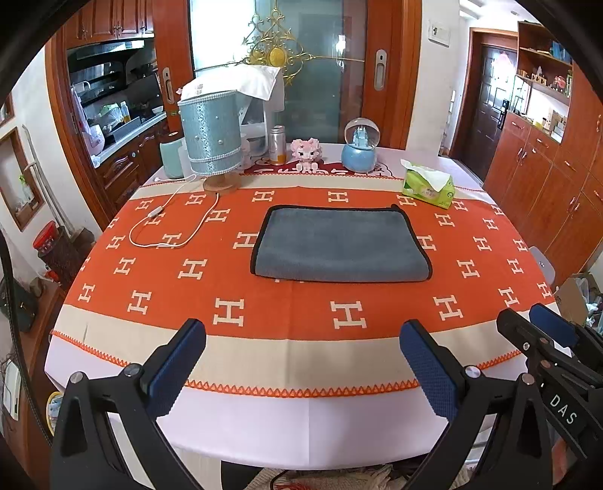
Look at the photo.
What is the distance between the snow globe seen at (359, 145) and the blue lamp seen at (211, 139), measured point to point? Tell me briefly.
Roughly 38.4cm.
what is distance of the pink toy seen at (306, 150) to the camera
Tell me briefly.
Roughly 58.2cm from the viewpoint.
The snow globe seen at (359, 145) vs the grey towel seen at (341, 245): is the first one farther from the camera?
Yep.
does the camera sit more than 32cm from the spot at pixel (375, 71)
Yep.
What is the depth value of the can seen at (277, 145)? Answer in a sentence.
It's about 59.9cm away.
